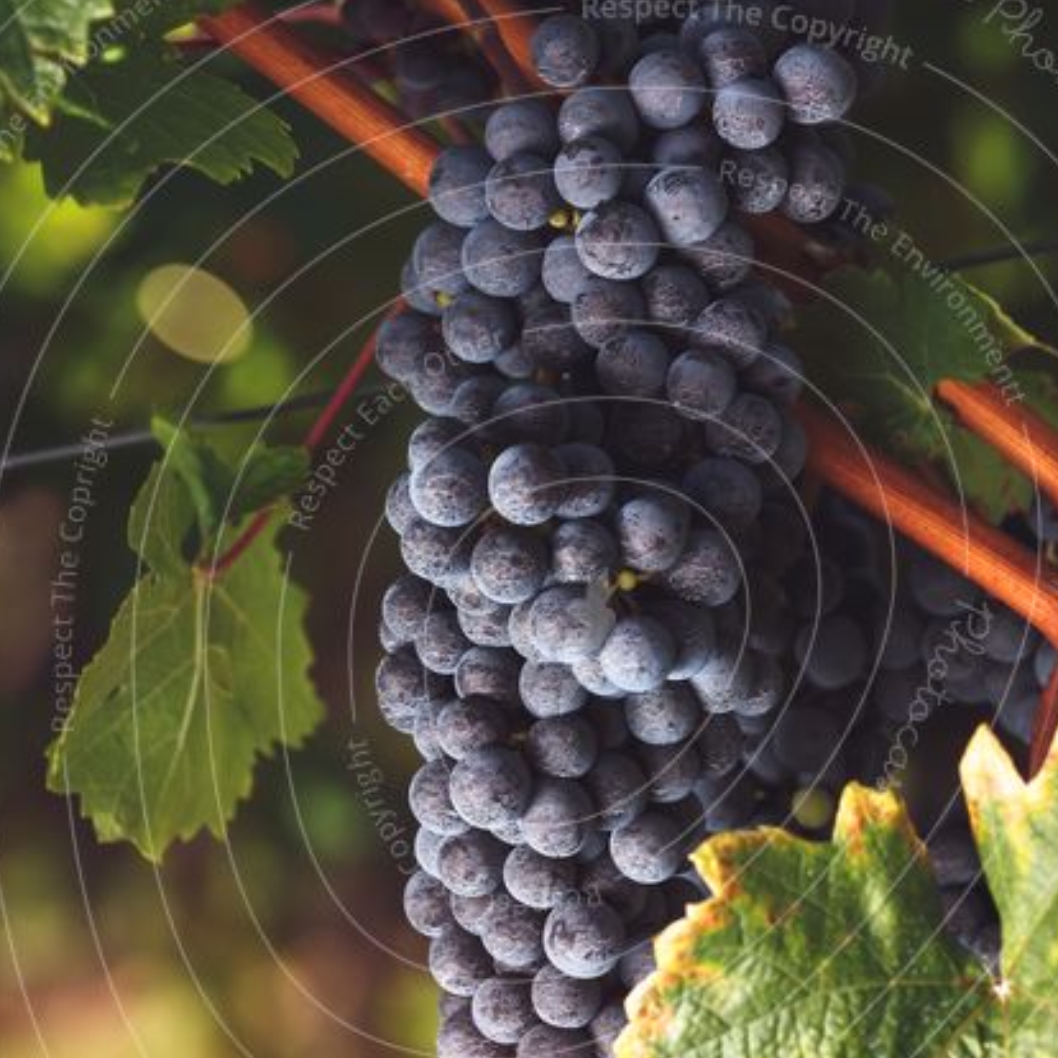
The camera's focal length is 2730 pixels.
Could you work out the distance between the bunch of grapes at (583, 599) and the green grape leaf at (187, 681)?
0.148 metres
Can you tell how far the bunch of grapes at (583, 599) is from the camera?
0.423 metres
